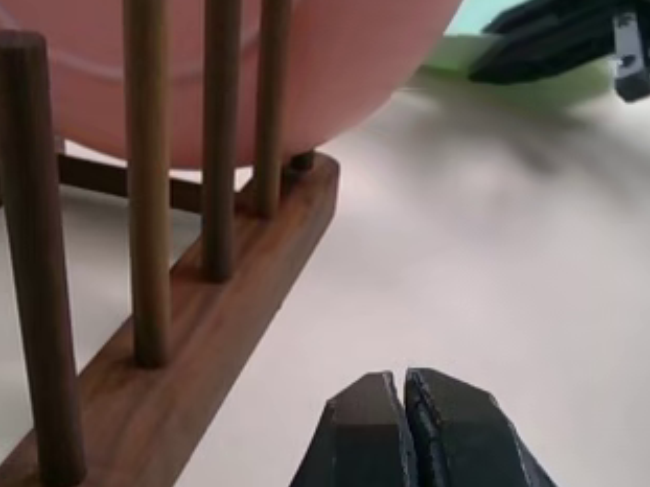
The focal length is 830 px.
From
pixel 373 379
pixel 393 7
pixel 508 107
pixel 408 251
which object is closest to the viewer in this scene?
pixel 373 379

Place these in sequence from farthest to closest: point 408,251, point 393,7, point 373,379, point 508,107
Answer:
point 508,107
point 408,251
point 393,7
point 373,379

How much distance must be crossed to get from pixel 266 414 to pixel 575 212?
0.167 meters

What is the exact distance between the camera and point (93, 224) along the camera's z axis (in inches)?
10.41

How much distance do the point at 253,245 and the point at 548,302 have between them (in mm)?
94

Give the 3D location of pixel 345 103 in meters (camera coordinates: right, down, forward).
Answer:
(0.006, -0.040, 0.246)

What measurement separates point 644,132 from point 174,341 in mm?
285

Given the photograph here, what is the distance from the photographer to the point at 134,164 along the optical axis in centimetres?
15.8

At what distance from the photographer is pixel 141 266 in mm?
168

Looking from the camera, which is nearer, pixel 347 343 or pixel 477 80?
pixel 347 343

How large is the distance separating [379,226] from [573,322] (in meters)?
0.074

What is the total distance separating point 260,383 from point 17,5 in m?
0.133

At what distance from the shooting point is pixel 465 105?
39.6 cm

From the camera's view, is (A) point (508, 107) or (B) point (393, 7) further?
(A) point (508, 107)

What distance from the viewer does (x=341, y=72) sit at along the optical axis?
23.6cm

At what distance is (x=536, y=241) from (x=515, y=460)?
22.3 cm

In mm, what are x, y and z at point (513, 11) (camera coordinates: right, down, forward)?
(86, -106, 391)

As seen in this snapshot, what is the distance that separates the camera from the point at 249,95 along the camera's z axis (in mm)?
239

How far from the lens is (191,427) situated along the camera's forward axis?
7.11 inches

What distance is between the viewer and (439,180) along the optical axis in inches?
12.73

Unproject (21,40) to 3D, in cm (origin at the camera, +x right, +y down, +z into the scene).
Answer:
(-4.1, -2.7, 11.3)

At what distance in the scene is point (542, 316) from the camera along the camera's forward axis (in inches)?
9.79
